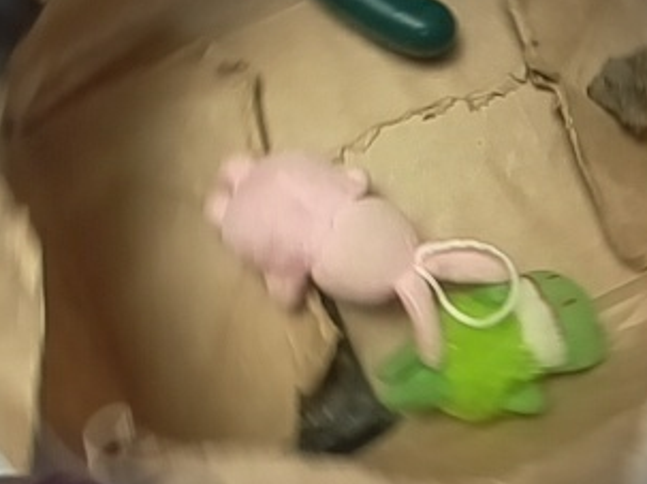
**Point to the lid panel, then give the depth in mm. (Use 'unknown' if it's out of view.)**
unknown

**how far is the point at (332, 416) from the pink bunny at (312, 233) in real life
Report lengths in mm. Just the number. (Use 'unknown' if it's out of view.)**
69

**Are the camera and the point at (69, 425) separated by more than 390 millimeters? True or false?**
False.

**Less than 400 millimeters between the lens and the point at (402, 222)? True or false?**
True.

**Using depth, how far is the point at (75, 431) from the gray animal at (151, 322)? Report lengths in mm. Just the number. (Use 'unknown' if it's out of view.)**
unknown

